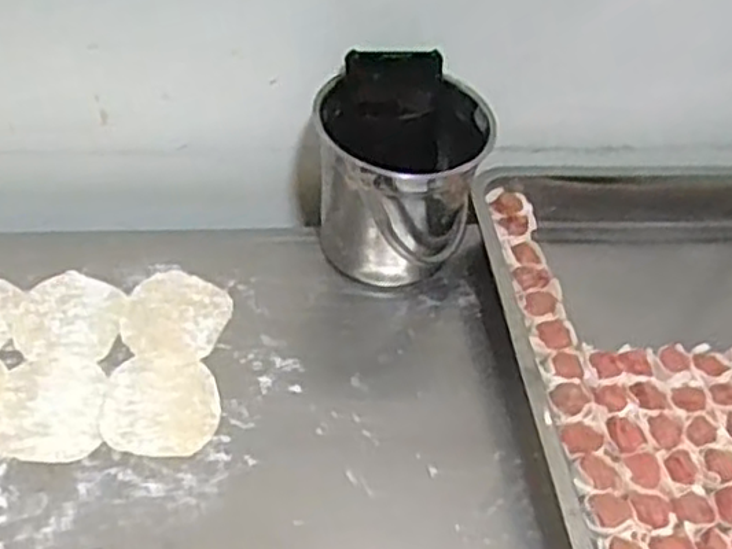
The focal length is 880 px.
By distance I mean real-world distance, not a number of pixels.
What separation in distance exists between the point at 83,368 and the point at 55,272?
3.93 inches

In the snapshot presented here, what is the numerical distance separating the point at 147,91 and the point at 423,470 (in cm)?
37.4

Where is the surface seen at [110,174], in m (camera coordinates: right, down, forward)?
(-0.209, -0.082, 0.725)

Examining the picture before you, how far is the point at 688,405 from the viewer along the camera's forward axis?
2.056 ft

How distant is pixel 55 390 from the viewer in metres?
0.62

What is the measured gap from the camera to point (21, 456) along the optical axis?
579 mm

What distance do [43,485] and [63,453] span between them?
2.5 cm

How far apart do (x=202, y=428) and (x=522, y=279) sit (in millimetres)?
271

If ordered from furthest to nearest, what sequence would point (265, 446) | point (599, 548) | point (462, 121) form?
point (462, 121) → point (265, 446) → point (599, 548)

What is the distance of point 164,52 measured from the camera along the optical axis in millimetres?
711

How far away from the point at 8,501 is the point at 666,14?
611mm

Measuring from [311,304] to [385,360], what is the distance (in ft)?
0.26

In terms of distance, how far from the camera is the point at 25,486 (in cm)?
56.5

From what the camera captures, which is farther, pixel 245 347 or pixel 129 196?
pixel 129 196

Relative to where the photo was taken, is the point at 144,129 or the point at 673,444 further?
the point at 144,129

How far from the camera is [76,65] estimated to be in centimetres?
69.1

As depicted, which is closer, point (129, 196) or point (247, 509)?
point (247, 509)

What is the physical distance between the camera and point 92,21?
0.68 meters

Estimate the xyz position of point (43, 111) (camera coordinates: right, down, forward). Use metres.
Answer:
(-0.254, -0.128, 0.699)

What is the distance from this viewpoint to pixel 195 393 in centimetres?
62.3

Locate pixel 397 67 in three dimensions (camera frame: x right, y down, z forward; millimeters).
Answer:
(24, -159, 676)

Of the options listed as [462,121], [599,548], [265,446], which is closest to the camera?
[599,548]

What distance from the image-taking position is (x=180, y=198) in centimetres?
74.9
